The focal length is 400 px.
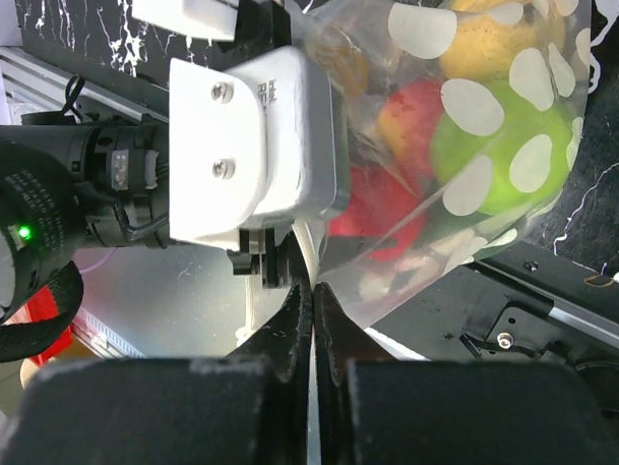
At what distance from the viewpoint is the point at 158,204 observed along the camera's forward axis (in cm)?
17.9

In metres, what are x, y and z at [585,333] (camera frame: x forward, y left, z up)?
(0.325, -0.232, -0.084)

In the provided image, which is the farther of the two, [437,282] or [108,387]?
[437,282]

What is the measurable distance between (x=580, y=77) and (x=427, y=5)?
124 mm

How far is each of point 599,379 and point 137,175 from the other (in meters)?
0.18

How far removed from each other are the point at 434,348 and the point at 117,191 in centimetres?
34.2

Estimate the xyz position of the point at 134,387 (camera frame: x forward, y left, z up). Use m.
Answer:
(0.033, 0.015, -0.013)

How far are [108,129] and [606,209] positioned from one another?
33.2 centimetres

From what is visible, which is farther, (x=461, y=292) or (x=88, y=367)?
(x=461, y=292)

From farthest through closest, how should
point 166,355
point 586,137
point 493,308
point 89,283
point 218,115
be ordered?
point 89,283, point 166,355, point 493,308, point 586,137, point 218,115

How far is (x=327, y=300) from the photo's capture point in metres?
0.12

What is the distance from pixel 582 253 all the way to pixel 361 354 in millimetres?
306

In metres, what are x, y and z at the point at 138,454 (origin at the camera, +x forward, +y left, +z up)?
(0.030, 0.013, -0.017)

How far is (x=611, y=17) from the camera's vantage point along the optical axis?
0.829ft

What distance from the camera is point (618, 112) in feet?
0.88

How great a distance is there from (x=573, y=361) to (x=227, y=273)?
523 mm

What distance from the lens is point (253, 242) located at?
15.4 centimetres

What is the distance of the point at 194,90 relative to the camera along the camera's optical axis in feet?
0.36

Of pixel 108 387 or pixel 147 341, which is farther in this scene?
pixel 147 341

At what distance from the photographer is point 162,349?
0.71m

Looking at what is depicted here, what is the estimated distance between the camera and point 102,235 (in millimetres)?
183

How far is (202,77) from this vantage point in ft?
0.36

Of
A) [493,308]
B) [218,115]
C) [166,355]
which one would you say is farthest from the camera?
[166,355]
